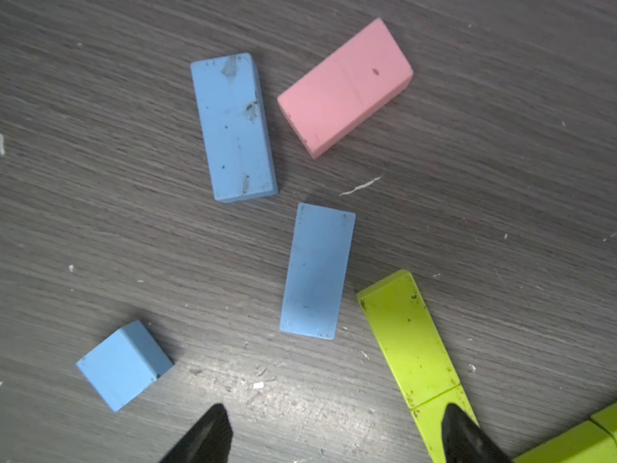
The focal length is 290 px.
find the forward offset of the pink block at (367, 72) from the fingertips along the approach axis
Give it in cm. Around 8.7 centimetres
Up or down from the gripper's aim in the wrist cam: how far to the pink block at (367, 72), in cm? 9.9 centimetres up
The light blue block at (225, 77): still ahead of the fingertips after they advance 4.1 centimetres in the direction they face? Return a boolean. True
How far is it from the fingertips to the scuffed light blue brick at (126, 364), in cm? Around 11.5 centimetres
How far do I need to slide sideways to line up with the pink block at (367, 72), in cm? 1.0 centimetres to the right
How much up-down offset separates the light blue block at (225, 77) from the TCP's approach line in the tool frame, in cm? 9.7 centimetres up
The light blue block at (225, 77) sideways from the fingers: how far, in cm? 5.5 centimetres to the left
